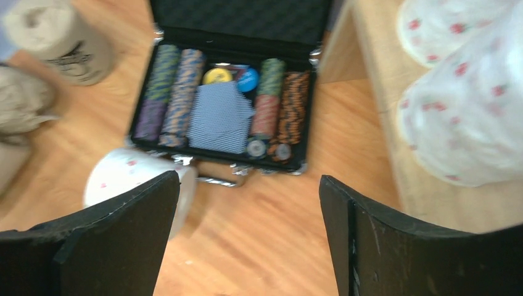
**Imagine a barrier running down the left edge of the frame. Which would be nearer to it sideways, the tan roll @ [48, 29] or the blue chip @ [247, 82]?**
the tan roll

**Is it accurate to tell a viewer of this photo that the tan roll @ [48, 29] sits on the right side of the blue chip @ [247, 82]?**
no

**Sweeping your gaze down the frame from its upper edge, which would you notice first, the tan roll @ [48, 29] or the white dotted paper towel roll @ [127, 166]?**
the tan roll

